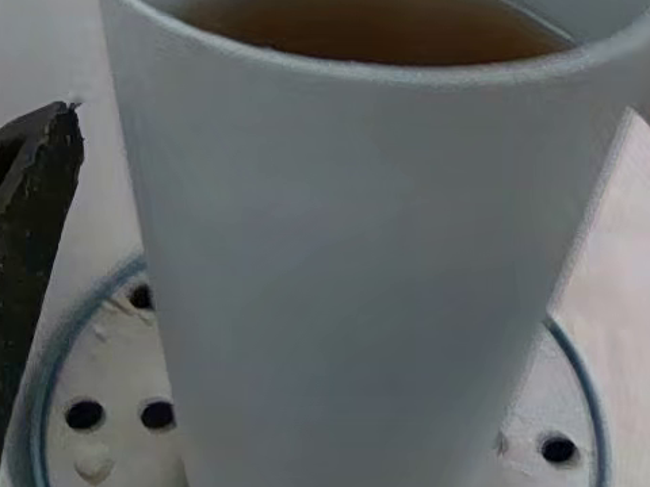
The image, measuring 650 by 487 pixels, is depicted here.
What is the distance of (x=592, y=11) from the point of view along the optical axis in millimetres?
140

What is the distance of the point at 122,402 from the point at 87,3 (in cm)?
9.6

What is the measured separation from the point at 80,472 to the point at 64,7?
0.10 m

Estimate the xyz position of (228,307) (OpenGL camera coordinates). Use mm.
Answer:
(-14, -9, -132)

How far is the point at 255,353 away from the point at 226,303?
10 mm

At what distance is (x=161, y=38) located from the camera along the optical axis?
4.05 inches

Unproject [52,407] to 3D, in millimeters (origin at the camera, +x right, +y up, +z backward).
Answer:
(-65, -39, -213)

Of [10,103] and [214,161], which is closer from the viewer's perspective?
[214,161]

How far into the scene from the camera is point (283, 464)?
157mm

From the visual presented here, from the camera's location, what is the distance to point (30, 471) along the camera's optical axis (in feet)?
0.68

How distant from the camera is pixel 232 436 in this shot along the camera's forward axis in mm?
158

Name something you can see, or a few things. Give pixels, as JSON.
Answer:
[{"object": "cup", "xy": [370, 238]}]

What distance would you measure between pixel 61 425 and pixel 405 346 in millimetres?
112

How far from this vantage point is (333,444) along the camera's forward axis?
14.9 cm

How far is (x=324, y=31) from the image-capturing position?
162 mm

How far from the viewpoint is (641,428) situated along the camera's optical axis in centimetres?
30.6
